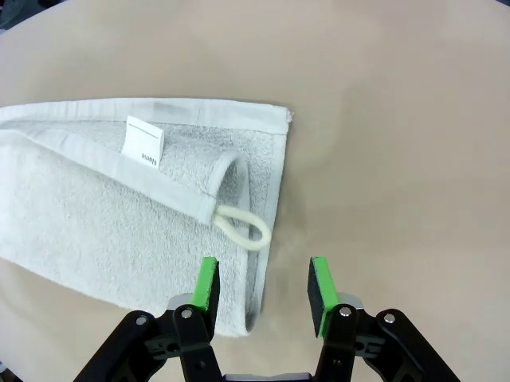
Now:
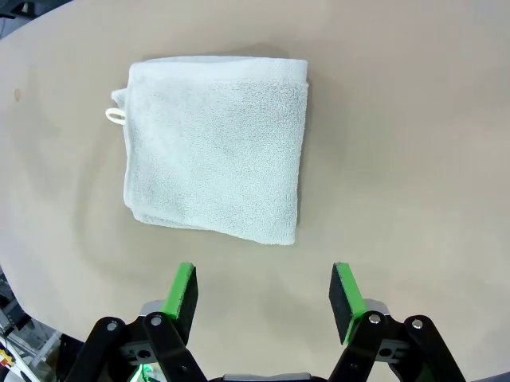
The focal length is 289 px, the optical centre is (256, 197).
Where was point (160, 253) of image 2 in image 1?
[38, 298]
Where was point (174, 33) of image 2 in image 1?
[49, 74]
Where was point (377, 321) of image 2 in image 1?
on the gripper
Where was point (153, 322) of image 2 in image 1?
on the gripper
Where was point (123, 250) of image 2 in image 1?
[15, 286]
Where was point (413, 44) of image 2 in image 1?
[290, 67]
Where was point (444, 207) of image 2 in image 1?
hidden
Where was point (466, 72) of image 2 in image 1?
[382, 103]
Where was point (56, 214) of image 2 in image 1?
out of view
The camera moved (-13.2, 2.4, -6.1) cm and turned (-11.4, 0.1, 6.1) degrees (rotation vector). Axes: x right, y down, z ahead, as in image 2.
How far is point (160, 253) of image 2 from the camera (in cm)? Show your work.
Same point in image 1: (38, 298)
Lens distortion: too large to triangulate
Depth: about 34.3 cm
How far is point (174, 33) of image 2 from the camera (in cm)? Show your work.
Same point in image 1: (49, 74)
Lens distortion: too large to triangulate
Depth: about 24.1 cm
